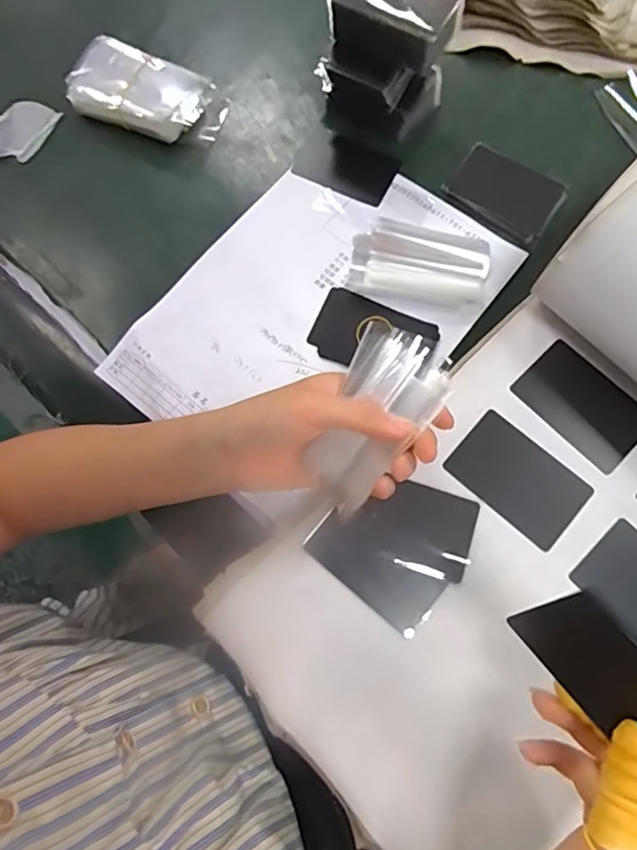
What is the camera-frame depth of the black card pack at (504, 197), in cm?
45.9
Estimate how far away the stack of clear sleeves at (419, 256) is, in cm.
44.0
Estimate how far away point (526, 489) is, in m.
0.35
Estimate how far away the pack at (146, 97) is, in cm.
47.6
